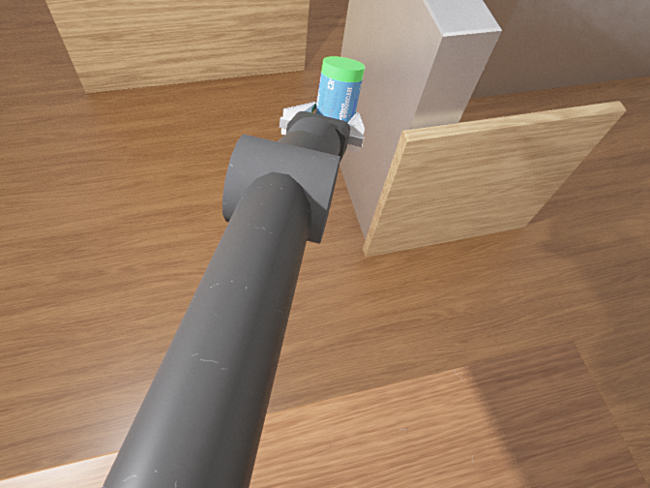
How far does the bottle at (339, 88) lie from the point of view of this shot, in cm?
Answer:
approximately 60.8 cm
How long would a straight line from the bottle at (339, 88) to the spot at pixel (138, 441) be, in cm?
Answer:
approximately 49.3 cm
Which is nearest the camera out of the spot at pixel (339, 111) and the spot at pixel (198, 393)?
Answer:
the spot at pixel (198, 393)
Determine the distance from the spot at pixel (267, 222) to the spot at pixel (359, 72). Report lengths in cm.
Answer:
approximately 32.8 cm
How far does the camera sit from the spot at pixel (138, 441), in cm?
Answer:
approximately 21.8 cm
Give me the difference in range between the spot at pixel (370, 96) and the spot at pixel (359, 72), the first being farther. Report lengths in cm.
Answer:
approximately 63.8 cm
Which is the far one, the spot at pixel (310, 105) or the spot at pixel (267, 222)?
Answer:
the spot at pixel (310, 105)
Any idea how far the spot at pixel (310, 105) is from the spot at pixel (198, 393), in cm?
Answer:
approximately 47.3 cm
